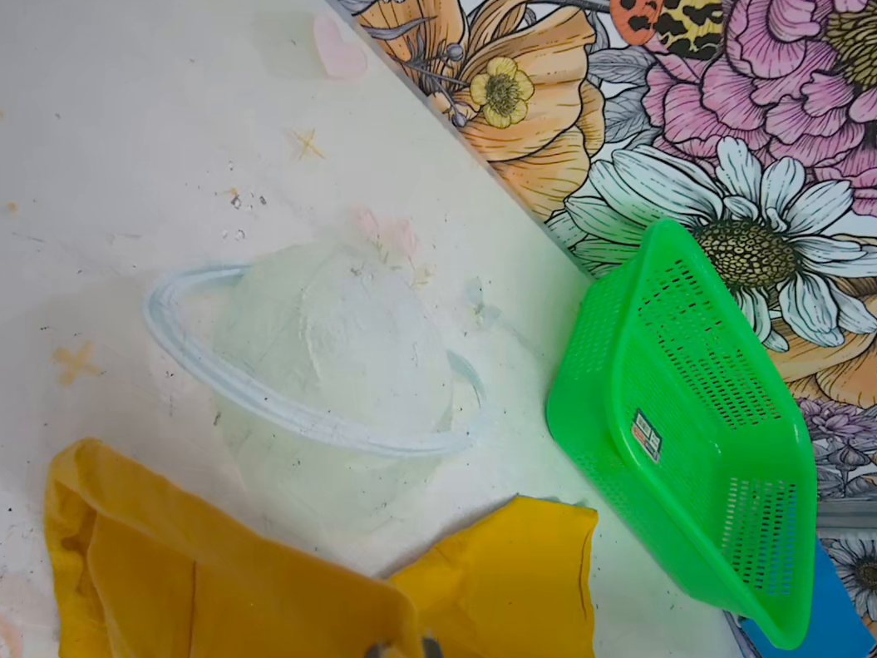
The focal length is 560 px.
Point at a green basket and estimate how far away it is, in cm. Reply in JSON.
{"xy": [676, 421], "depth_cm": 66.3}
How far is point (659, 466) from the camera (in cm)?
62.0
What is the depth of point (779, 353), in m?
0.659
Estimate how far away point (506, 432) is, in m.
0.487
